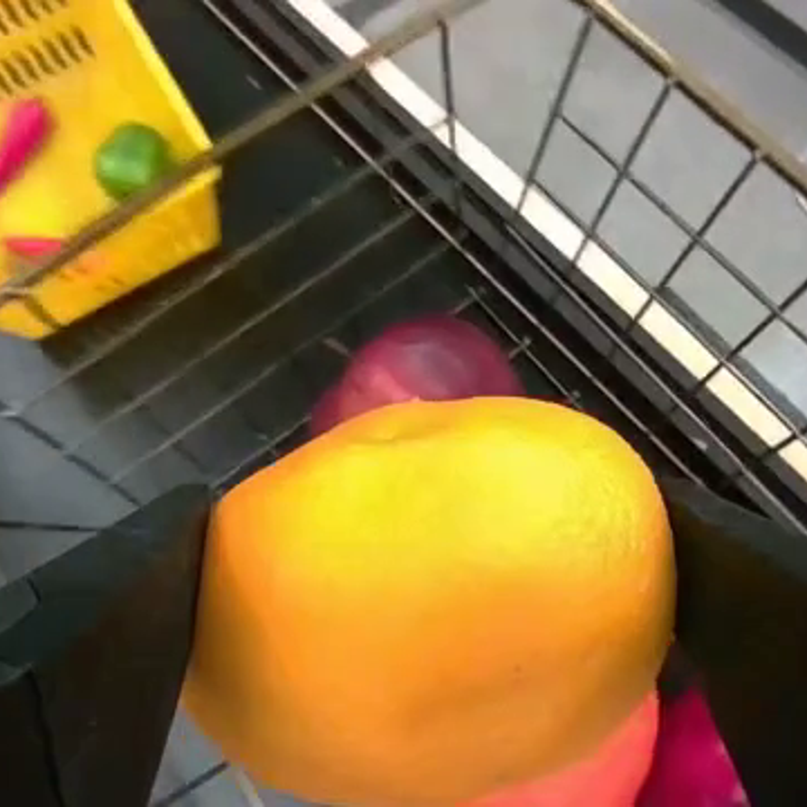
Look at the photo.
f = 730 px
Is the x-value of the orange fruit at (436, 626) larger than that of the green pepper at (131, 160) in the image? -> yes
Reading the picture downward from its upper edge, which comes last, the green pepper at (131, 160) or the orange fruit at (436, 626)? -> the orange fruit
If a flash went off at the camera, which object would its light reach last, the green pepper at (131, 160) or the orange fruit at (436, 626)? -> the green pepper
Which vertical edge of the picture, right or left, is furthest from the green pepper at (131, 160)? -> right
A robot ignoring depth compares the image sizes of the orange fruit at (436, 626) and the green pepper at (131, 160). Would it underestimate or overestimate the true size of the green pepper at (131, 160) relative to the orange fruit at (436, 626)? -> underestimate
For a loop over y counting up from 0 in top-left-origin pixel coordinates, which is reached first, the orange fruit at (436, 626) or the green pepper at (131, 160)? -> the green pepper
